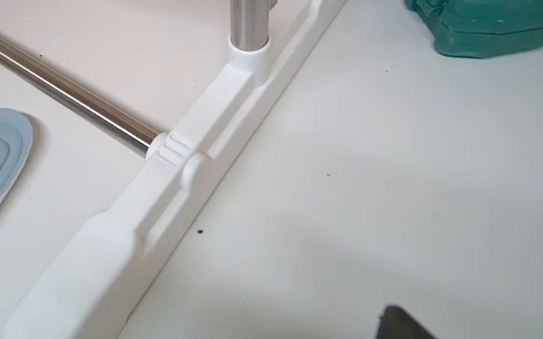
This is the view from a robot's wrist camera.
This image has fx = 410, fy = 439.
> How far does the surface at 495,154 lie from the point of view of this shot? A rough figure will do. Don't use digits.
Two hundred ninety-three millimetres
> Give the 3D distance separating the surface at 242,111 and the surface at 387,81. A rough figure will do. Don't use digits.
One hundred sixteen millimetres
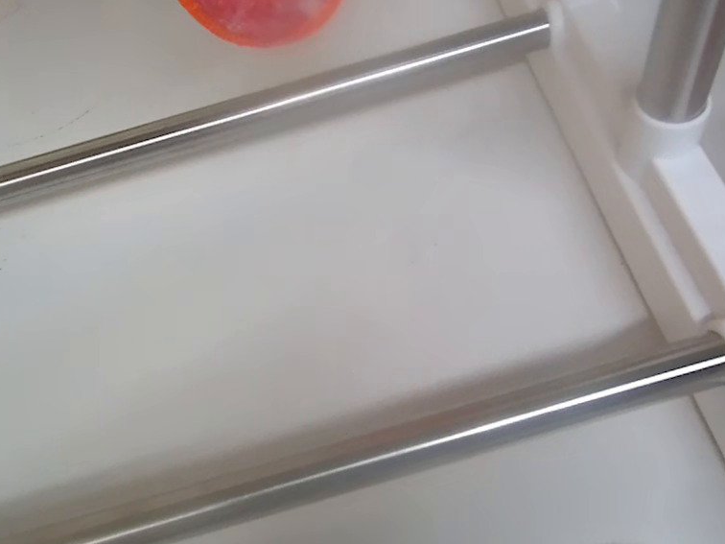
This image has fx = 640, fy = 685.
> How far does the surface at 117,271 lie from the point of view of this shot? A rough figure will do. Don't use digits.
Two hundred ninety-seven millimetres
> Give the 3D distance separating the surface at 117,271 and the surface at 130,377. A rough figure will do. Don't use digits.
Fifty-three millimetres
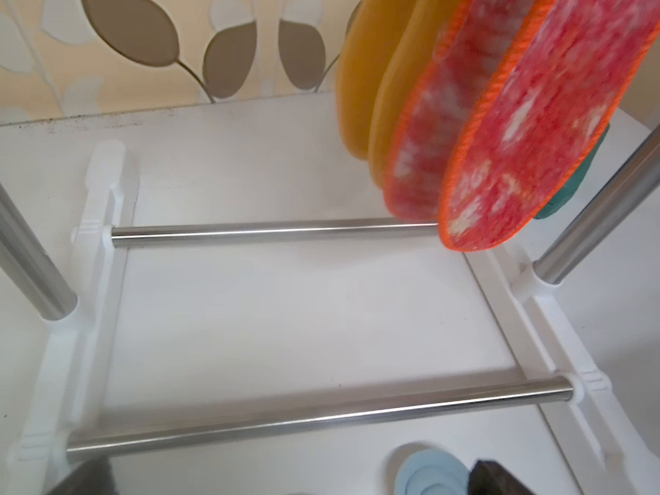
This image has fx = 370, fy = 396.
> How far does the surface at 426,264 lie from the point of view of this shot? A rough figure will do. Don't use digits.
Three hundred seventy-eight millimetres
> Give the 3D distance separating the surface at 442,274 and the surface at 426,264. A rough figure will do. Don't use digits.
Seventeen millimetres
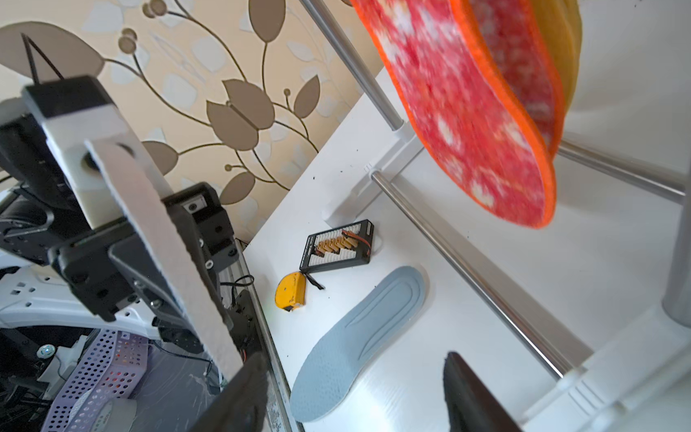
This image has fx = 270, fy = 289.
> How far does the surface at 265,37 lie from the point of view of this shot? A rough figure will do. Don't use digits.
Six hundred forty millimetres
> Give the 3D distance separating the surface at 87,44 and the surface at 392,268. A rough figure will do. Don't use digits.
Six hundred sixty-eight millimetres
